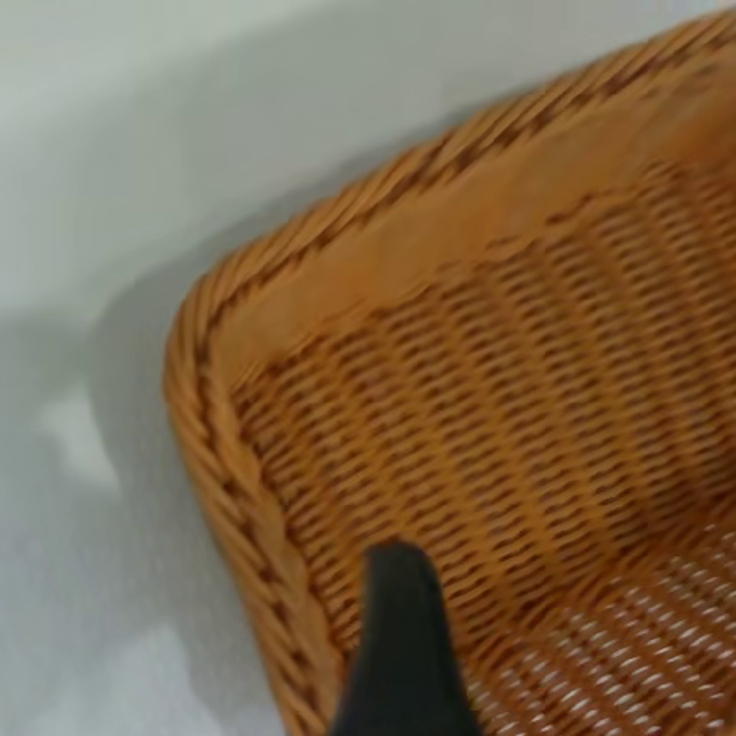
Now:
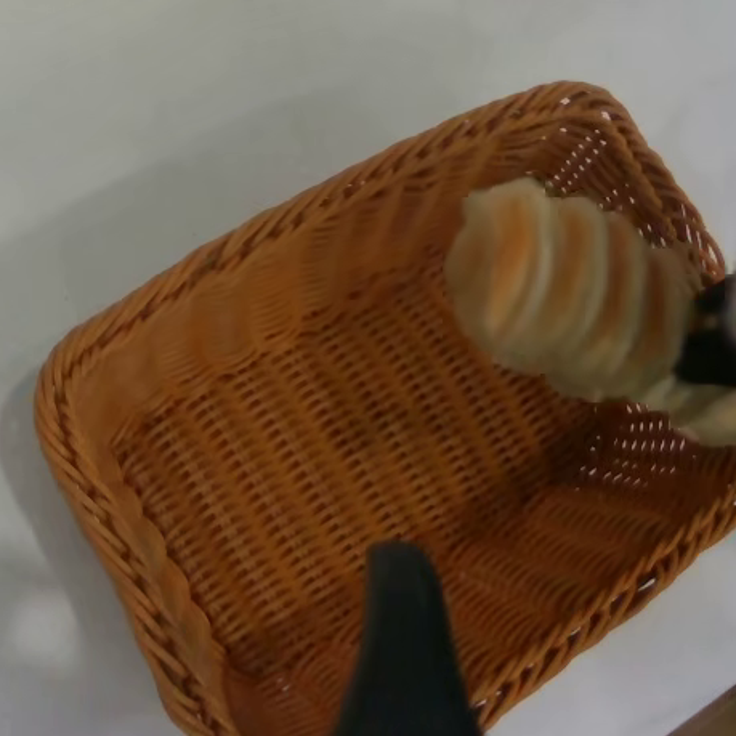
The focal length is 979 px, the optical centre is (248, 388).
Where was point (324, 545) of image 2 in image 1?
[475, 538]
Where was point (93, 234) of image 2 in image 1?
[229, 102]
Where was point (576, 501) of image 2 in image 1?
out of view
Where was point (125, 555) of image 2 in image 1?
[269, 574]
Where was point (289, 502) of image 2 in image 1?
[440, 481]
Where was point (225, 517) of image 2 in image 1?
[360, 493]
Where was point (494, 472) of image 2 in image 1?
[689, 463]
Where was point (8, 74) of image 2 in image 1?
out of view
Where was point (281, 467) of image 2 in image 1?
[436, 436]
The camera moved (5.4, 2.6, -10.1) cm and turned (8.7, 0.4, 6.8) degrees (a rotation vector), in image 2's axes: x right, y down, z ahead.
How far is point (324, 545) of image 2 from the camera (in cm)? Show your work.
Match in image 1: (475, 538)
Lens distortion: small
Corrected for the turn = (475, 538) rotated by (-8.7, -0.4, -6.8) degrees = (501, 665)
Parallax in x = 501 − 324 = 177 px
Pixels from centre = 501 − 248 = 253 px
Depth = (focal length × move right − pixels from centre × move ahead) / parallax = (979 × 5.4 − 253 × (-10.1)) / 177 = (5286.6 − (-2555.3)) / 177 = 7841.9 / 177 = 44.3 cm
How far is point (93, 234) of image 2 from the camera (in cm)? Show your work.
Match in image 1: (229, 102)
Lens distortion: small
Corrected for the turn = (229, 102) rotated by (-8.7, -0.4, -6.8) degrees = (199, 262)
Parallax in x = 199 − 93 = 106 px
Pixels from centre = 199 − 248 = -49 px
Depth = (focal length × move right − pixels from centre × move ahead) / parallax = (979 × 5.4 − (-49) × (-10.1)) / 106 = (5286.6 − 494.9) / 106 = 4791.7 / 106 = 45.2 cm
